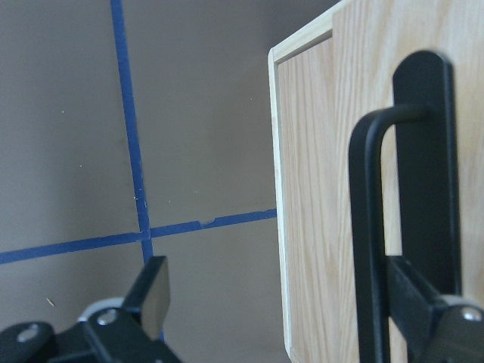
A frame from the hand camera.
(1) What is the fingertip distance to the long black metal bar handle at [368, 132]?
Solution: 71 mm.
